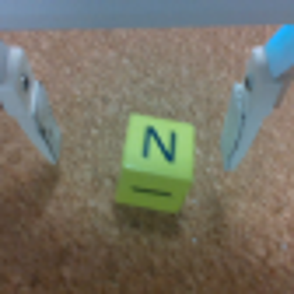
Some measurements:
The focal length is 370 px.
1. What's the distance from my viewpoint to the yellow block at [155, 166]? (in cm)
Around 16.6 cm
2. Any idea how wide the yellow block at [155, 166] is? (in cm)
Around 3.0 cm
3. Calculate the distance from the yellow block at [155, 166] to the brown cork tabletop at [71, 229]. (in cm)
Around 5.5 cm
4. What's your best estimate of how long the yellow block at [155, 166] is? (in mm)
Around 47 mm
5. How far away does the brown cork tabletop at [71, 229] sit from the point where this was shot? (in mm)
Around 182 mm
